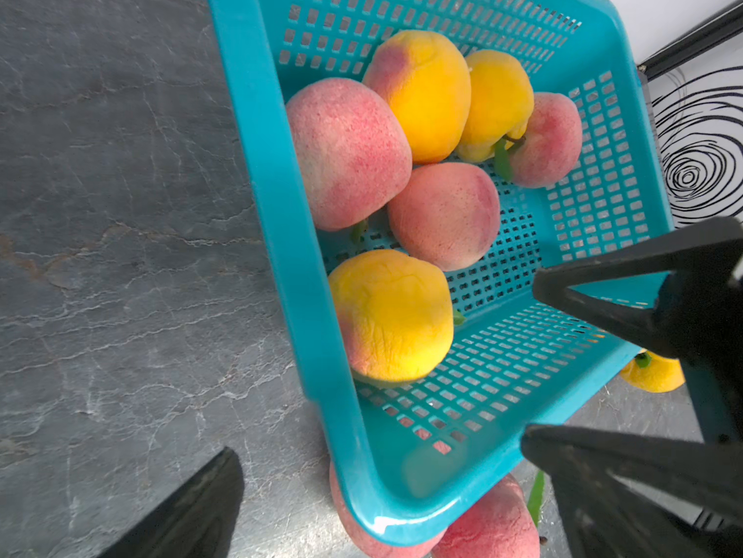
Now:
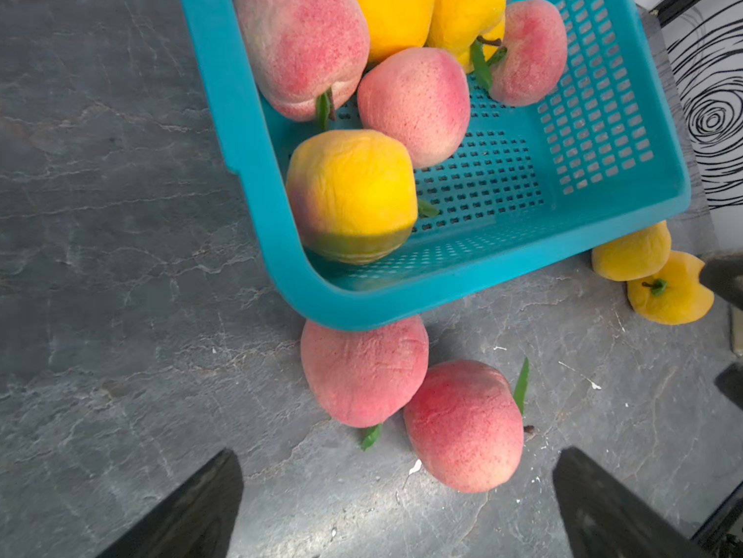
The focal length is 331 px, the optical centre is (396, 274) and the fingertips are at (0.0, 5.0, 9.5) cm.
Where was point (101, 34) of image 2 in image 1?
[122, 142]
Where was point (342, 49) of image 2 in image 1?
[390, 188]
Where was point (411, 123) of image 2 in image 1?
[446, 245]
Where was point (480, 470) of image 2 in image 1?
out of view
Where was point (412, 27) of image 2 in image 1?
[447, 140]
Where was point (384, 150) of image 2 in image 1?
[428, 285]
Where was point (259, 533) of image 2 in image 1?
out of view
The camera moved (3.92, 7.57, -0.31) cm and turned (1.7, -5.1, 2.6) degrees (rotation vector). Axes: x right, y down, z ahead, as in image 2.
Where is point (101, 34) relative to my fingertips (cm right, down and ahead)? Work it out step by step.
In image 1: (122, 142)
Lens distortion: small
Without the rotation = (122, 142) rotated by (-1.7, 5.1, -2.6) degrees = (166, 172)
Disparity in y = 172 - 34 = 138 px
Pixels from centre = 172 - 274 = -102 px
Depth = (focal length * move down - pixels from centre * move ahead) / disparity = (331 * 7.57 - (-102) * (-0.31)) / 138 = (2505.67 - 31.62) / 138 = 2474.05 / 138 = 17.9 cm
Right of the camera ~ -16.0 cm
Down from the camera ~ -12.2 cm
Offset = (right, down, depth) - fingertips = (-16.0, -12.2, 17.9) - (0.0, 5.0, 9.5) = (-16.0, -17.2, 8.4) cm
Between the fingers? no
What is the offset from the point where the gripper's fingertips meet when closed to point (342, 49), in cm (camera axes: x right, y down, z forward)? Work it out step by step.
In image 1: (390, 188)
Lens distortion: small
Without the rotation = (390, 188) rotated by (-1.7, 5.1, -2.6) degrees = (416, 198)
Disparity in y = 198 - 49 = 149 px
Pixels from centre = 198 - 274 = -76 px
Depth = (focal length * move down - pixels from centre * move ahead) / disparity = (331 * 7.57 - (-76) * (-0.31)) / 149 = (2505.67 - 23.56) / 149 = 2482.11 / 149 = 16.7 cm
Right of the camera ~ -2.7 cm
Down from the camera ~ -10.7 cm
Offset = (right, down, depth) - fingertips = (-2.7, -10.7, 16.7) - (0.0, 5.0, 9.5) = (-2.7, -15.7, 7.2) cm
Between the fingers? no
